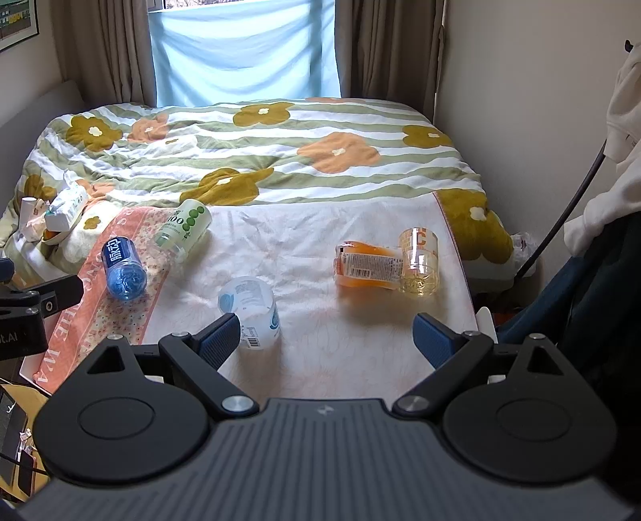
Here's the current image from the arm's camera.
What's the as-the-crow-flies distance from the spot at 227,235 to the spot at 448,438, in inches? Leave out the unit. 17.7
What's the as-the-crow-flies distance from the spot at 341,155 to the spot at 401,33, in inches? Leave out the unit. 31.5
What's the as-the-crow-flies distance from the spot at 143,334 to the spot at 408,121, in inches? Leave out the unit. 49.0
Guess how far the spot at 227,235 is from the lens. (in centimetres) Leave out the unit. 45.4
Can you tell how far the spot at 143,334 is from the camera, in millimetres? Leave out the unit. 332
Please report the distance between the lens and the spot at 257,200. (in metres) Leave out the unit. 0.792
